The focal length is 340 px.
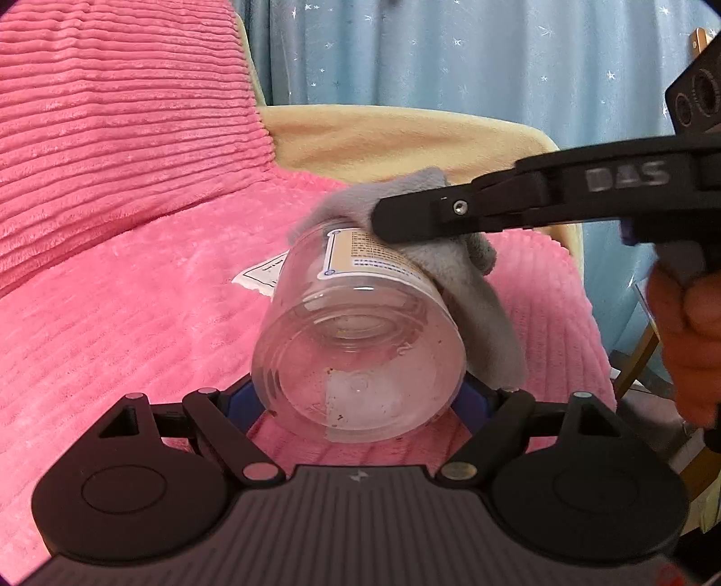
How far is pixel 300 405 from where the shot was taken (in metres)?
0.111

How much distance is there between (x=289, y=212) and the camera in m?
0.414

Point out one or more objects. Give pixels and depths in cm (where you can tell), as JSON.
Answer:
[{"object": "grey cloth", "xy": [477, 316], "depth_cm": 12.8}, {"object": "clear jar", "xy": [361, 352]}, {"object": "ribbed pink cushion", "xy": [113, 135], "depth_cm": 29.0}, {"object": "pink blanket", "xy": [135, 316], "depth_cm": 20.1}]

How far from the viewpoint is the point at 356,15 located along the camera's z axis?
575mm

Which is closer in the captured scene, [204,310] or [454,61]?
[204,310]

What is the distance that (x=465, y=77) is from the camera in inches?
21.49

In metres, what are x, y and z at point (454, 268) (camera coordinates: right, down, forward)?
(0.035, -0.009, 0.122)

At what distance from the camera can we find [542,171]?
7.0cm

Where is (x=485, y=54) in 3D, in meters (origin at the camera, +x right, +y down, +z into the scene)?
(0.249, -0.472, 0.500)

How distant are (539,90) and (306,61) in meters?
0.522

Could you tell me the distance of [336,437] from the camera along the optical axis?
0.114 m

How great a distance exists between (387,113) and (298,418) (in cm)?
51.5

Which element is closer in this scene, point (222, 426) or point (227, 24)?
point (222, 426)

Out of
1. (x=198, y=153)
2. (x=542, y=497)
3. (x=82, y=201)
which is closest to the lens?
(x=542, y=497)

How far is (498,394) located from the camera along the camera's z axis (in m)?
0.096

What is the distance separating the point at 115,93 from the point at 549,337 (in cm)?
54.9

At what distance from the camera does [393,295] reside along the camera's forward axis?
0.329 ft

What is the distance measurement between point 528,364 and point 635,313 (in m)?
0.622
